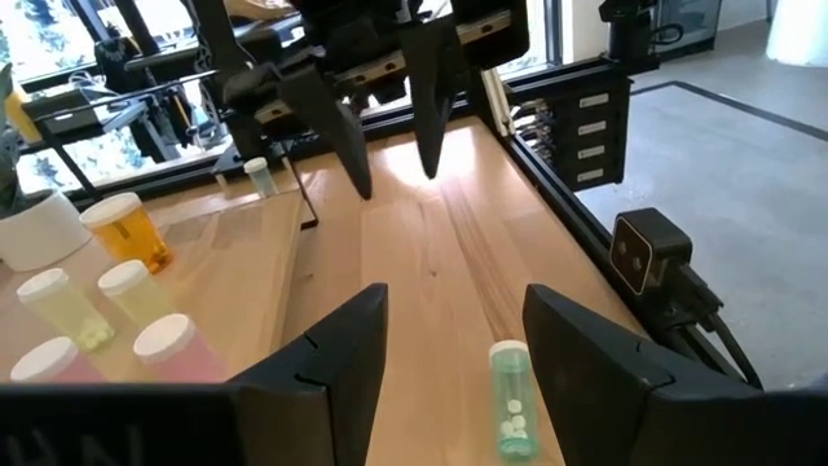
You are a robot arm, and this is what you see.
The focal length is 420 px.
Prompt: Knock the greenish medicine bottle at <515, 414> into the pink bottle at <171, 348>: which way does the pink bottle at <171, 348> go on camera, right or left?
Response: left

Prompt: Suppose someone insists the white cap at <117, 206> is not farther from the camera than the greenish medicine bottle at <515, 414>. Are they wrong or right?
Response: wrong

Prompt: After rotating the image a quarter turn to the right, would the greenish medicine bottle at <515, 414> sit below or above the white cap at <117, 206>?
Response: below

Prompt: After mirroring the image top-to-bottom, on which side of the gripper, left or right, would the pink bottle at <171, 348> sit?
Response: left

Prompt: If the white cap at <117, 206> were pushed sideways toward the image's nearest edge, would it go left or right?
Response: left

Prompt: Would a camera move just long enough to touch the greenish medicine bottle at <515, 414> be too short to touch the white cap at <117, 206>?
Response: yes

